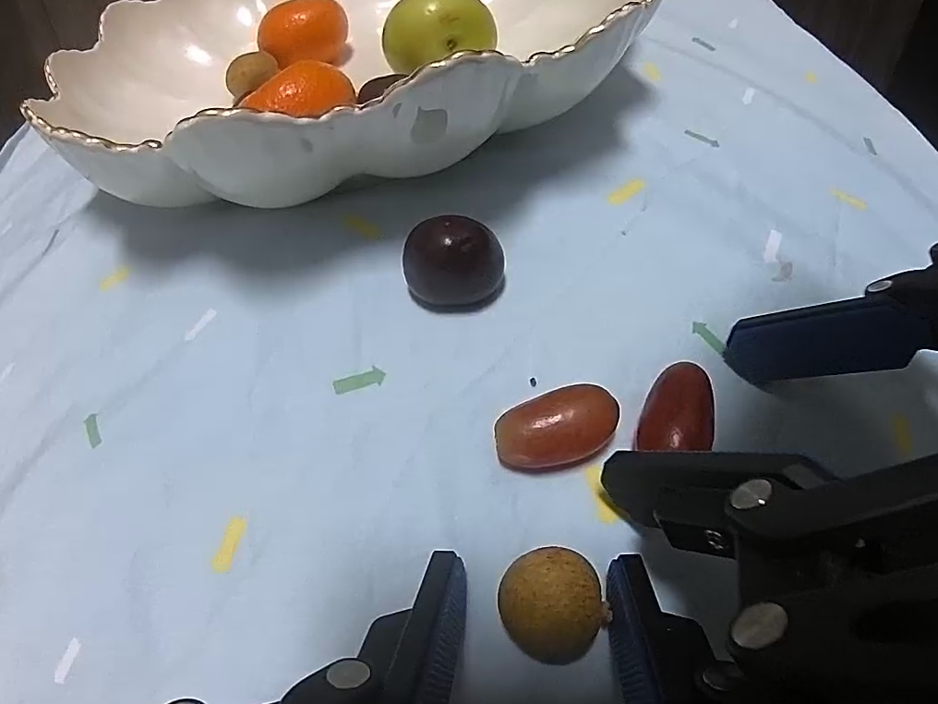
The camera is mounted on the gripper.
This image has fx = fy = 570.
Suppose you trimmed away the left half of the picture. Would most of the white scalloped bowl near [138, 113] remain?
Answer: no
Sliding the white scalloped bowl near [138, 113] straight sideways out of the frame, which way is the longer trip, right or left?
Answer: right
